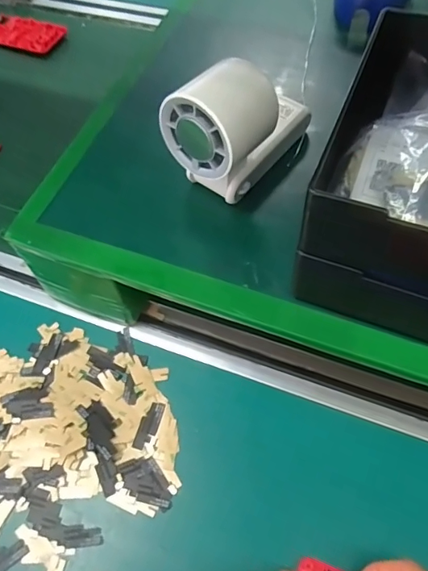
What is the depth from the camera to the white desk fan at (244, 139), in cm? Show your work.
Edge pixels: (268, 78), (182, 167)
True size across the view ≈ 9.0 cm
Size in the image = √((268 - 182)² + (167 - 78)²) = 124 px
Focal length ≈ 470 px
Distance = focal length · true size / size in the image = 470 · 9.0 / 124 = 34.1 cm
